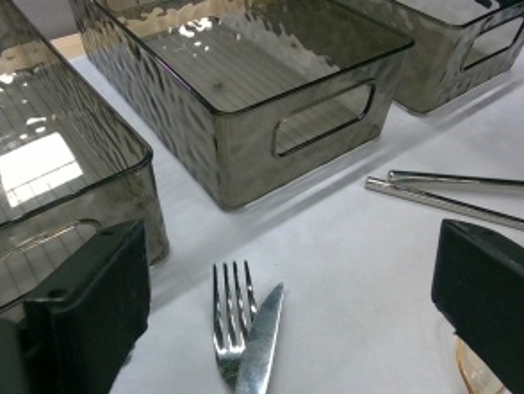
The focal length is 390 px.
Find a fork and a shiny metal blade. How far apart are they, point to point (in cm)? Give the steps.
Fork: at (234, 311), depth ≈ 20.3 cm
Shiny metal blade: at (252, 380), depth ≈ 17.7 cm
Gap in the image plane ≈ 2.7 cm
Depth gap = 20.3 − 17.7 = 2.6 cm
Distance = √(gap in the image plane² + depth gap²) = √(2.7² + 2.6²) = 3.7 cm
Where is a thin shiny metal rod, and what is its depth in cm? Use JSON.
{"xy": [376, 184], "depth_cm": 26.6}
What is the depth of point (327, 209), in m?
0.256
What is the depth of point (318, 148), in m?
0.261
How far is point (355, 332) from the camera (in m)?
0.201
